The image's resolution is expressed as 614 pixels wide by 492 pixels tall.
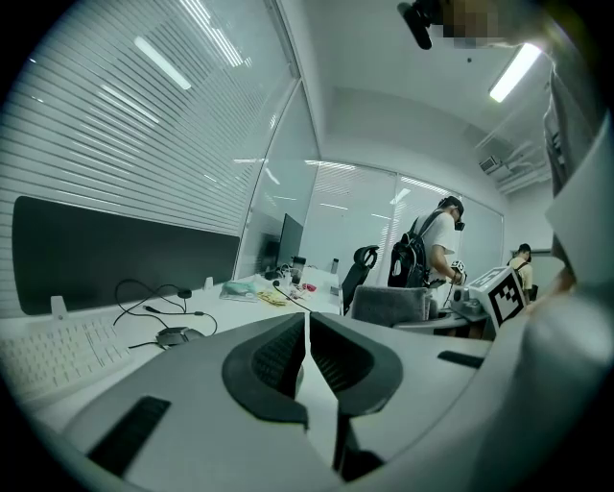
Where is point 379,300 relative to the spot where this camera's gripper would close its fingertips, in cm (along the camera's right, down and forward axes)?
(10.4, 3.3, 8.9)

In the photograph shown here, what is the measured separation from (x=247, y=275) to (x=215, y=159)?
70.3cm

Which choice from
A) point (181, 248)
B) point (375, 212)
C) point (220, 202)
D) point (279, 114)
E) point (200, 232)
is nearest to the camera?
point (181, 248)

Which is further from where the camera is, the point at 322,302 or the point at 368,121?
the point at 368,121

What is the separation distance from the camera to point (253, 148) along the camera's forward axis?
2.267 ft

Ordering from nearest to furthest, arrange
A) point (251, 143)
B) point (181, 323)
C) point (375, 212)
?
point (181, 323) → point (251, 143) → point (375, 212)

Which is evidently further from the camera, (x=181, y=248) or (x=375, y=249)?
(x=375, y=249)

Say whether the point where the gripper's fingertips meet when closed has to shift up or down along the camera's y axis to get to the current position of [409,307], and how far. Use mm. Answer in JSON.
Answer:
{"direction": "down", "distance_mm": 38}

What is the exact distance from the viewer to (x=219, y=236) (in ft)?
1.915

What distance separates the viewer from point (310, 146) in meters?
1.571

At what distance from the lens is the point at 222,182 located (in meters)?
0.566

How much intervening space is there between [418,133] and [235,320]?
3537mm

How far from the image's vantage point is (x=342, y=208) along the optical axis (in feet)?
6.685

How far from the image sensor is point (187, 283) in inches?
18.02

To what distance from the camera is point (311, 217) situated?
210.8 cm

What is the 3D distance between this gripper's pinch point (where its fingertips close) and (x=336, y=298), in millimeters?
898

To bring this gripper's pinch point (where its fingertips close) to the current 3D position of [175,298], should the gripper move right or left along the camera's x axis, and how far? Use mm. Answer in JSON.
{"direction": "left", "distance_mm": 477}

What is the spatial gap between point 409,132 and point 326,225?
2.339 metres

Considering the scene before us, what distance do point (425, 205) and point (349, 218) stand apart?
1239 millimetres

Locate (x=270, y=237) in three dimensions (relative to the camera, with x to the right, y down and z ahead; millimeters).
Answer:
(-296, -47, 1163)

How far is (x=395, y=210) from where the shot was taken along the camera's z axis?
6.195 ft

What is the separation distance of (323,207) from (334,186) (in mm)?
359

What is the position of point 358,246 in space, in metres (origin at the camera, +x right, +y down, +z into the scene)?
(0.728, 0.040, 1.954)

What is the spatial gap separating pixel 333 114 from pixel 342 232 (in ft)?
7.265

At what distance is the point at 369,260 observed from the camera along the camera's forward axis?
1.013 metres

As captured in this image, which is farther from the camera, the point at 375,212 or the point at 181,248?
the point at 375,212

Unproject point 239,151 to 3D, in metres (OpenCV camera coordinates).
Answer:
(-0.326, -0.451, 0.601)
